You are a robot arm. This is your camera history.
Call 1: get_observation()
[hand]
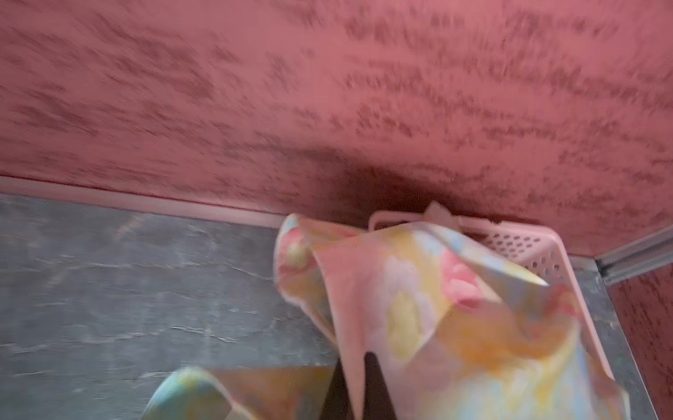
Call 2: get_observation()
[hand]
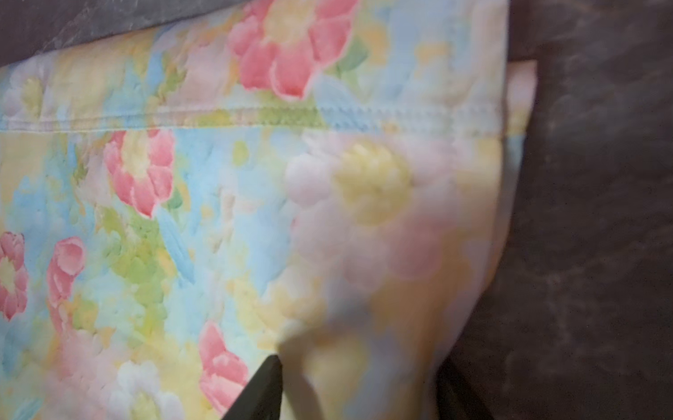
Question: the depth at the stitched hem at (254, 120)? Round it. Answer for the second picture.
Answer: 4in.

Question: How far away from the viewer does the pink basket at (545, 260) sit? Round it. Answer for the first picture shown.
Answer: I'd estimate 15in.

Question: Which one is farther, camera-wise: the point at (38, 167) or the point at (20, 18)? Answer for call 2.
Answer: I think the point at (20, 18).

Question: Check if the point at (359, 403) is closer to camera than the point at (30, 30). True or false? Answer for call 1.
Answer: true

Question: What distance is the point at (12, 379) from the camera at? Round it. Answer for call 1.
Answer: 12in.

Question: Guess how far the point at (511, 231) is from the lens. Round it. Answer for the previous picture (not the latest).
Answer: 15in or so.

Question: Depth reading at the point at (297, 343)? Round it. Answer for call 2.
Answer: Close to 4in.

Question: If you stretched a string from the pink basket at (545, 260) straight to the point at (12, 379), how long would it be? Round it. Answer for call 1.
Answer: It comes to 23in.

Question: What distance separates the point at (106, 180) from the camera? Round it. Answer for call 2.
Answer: 5in from the camera.

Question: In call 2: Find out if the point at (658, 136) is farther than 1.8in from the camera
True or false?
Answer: true

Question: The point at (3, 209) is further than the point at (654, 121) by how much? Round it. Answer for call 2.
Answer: The point at (3, 209) is 5in farther back.

